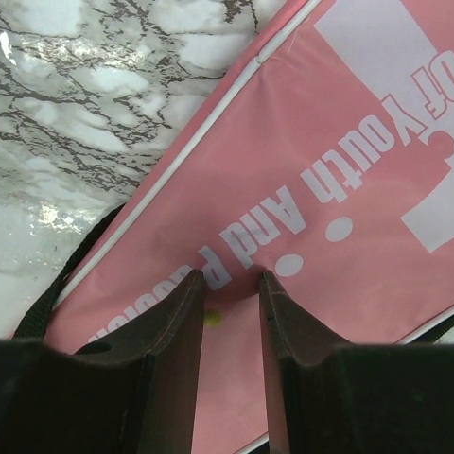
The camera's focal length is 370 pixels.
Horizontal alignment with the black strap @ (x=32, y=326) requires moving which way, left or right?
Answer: left
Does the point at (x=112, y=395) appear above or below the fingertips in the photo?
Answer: below
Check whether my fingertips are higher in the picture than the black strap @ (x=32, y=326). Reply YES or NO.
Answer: YES
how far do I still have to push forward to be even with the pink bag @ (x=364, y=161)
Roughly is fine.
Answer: 3 cm
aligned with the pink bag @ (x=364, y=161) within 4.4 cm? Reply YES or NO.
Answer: NO
